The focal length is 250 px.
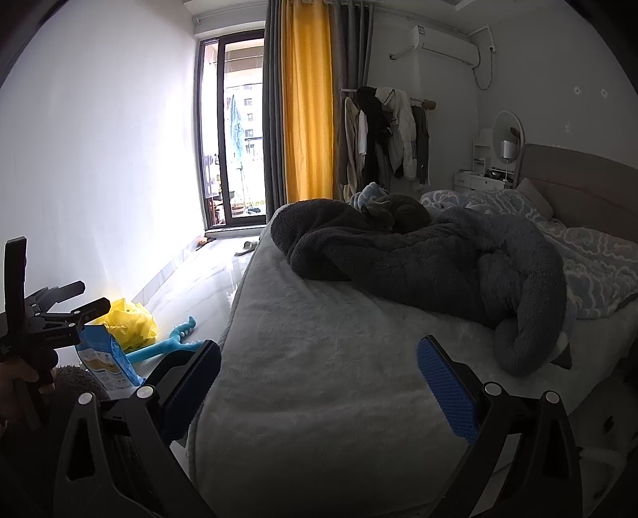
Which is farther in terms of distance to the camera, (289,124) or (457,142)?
(457,142)

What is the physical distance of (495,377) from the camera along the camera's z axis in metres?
0.265

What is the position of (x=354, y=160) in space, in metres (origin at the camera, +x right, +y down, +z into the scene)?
(0.292, -0.893, 1.879)

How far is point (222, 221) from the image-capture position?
8.268ft

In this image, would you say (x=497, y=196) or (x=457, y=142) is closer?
(x=497, y=196)

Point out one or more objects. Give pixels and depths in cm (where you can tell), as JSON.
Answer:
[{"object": "fuzzy sleeve", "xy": [74, 383]}, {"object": "blue snack packet", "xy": [106, 359]}, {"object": "crumpled yellow plastic bag", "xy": [128, 325], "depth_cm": 85.4}]

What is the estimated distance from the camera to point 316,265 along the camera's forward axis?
0.566 metres

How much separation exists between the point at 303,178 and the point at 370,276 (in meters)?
1.738

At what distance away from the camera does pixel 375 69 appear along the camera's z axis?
173.2 centimetres

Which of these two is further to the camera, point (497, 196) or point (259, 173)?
point (259, 173)

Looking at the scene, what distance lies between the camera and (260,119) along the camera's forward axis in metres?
2.080

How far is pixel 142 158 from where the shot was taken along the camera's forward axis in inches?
46.91

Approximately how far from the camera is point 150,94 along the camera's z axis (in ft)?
3.580

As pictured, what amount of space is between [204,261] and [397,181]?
6.287 feet

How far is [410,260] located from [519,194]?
4.510 feet

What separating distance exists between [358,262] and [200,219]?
223.5cm

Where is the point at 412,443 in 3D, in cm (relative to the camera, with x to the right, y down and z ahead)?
(10.3, 19.3, 20.6)

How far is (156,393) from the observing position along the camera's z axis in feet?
0.203
